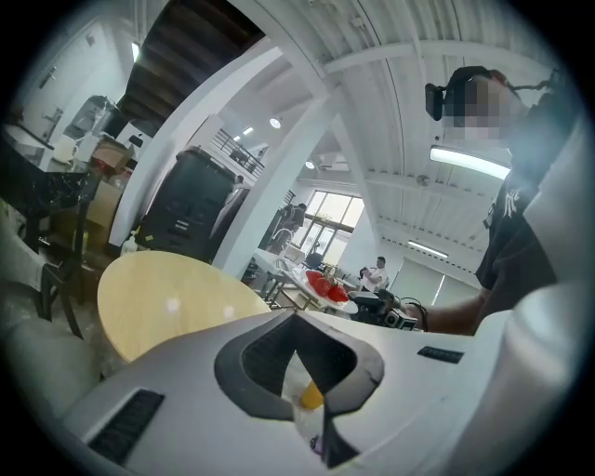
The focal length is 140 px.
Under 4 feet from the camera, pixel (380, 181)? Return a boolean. false
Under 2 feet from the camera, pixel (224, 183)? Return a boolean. false
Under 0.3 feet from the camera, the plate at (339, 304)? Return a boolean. false
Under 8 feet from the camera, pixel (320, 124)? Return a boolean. true
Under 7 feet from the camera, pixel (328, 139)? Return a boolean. false
